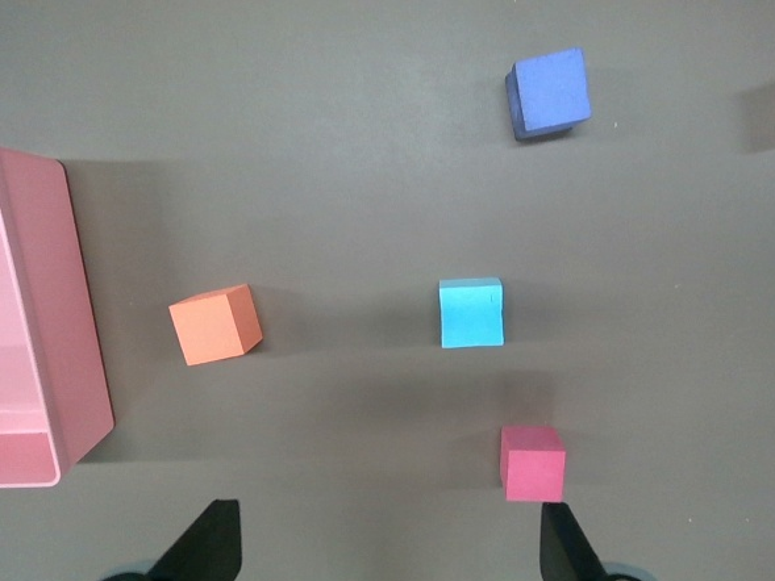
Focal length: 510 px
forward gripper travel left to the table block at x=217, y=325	13.0 in.
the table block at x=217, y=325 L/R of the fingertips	Left.
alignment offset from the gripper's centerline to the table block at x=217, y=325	Left by 7.5 in and up by 1.2 in.
